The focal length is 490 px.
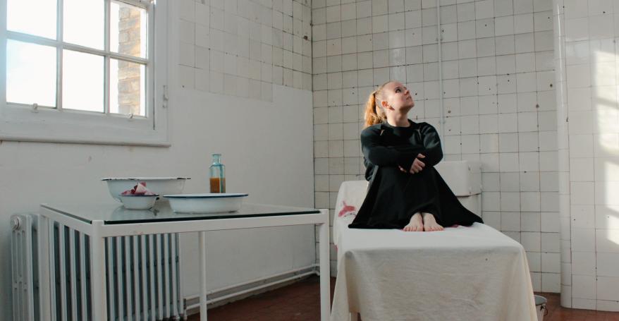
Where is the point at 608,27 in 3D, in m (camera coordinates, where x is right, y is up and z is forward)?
(1.74, 0.77, 2.88)

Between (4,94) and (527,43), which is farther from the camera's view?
(527,43)

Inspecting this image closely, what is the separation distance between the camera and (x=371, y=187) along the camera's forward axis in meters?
2.15

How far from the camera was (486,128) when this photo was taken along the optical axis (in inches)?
133

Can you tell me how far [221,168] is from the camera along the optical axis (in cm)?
218

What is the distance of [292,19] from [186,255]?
1957 millimetres

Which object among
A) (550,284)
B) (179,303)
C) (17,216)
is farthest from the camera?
(550,284)

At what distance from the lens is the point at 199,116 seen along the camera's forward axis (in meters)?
3.02

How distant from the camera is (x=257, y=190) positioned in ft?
11.2

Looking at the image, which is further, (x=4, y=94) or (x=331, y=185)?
(x=331, y=185)

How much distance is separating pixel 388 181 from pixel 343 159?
5.74ft

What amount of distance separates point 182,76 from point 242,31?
660 millimetres

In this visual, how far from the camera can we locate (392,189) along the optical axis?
207 cm

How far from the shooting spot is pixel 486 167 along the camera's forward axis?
336 centimetres

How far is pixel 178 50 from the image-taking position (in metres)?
2.89

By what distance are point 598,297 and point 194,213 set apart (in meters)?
2.51

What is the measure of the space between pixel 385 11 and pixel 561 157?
161cm

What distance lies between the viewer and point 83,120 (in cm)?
240

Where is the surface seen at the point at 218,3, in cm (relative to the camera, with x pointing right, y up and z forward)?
(-59, 101, 318)

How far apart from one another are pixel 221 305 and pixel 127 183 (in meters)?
1.49

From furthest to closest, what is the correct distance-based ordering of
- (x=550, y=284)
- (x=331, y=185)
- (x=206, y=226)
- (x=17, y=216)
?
(x=331, y=185) > (x=550, y=284) > (x=17, y=216) > (x=206, y=226)

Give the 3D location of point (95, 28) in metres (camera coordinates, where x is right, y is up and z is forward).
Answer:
(-1.08, 0.67, 2.50)

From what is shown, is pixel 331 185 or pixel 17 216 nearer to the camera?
pixel 17 216
